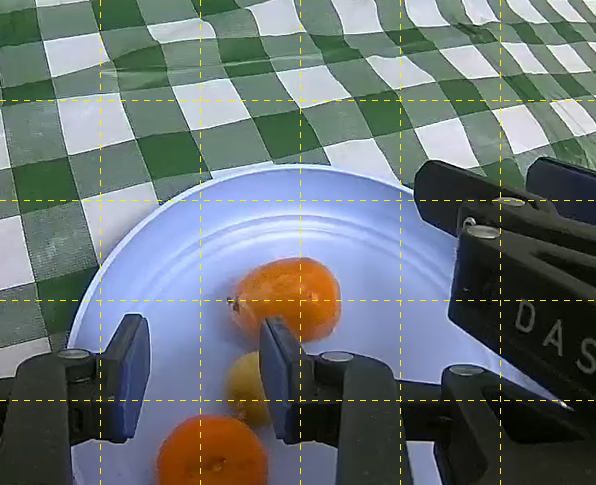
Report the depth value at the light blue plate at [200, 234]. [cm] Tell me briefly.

Roughly 24.2 cm from the viewpoint.

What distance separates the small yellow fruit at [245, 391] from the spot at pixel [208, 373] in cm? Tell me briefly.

The distance is about 2.3 cm.

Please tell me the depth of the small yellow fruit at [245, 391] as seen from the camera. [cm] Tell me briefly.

About 20.7 cm from the camera.

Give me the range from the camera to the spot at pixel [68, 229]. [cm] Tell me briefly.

24.0 cm.

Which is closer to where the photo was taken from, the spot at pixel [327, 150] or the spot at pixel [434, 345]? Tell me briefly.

It's the spot at pixel [434, 345].

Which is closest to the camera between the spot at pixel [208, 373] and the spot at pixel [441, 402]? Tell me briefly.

That's the spot at pixel [441, 402].

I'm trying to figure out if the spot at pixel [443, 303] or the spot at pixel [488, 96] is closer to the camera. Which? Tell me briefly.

That would be the spot at pixel [443, 303].

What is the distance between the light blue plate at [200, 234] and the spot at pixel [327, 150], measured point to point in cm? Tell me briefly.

Roughly 9.0 cm in a straight line.

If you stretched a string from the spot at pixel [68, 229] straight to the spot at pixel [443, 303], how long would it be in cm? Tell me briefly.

Around 17.0 cm.

